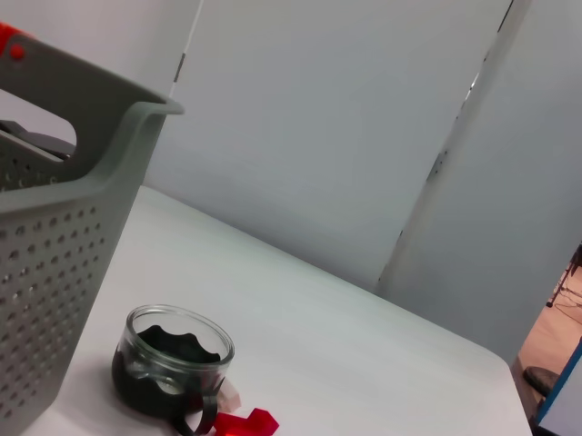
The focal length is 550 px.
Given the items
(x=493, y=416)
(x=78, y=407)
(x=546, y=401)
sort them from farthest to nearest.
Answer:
(x=546, y=401) → (x=493, y=416) → (x=78, y=407)

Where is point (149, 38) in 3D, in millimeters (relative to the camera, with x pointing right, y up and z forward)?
(-183, 249, 757)

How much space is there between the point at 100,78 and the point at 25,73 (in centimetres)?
5.1

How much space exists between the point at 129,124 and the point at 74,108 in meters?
0.11

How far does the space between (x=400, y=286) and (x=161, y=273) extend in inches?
15.82

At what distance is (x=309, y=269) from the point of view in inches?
31.16

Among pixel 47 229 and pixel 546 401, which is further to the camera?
pixel 546 401

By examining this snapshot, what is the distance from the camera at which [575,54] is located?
731mm

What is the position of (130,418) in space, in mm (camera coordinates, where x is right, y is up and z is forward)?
(-97, -124, 351)

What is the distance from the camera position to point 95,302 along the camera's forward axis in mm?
471

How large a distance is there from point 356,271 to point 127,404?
52.7 centimetres

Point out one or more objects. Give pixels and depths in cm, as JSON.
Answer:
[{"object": "bin", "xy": [55, 272], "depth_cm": 24.8}]

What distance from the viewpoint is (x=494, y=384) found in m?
0.65

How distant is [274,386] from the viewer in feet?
1.50

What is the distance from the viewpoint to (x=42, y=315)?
25.5cm

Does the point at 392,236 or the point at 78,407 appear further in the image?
the point at 392,236

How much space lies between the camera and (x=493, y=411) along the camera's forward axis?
580 millimetres

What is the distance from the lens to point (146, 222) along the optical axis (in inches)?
27.87
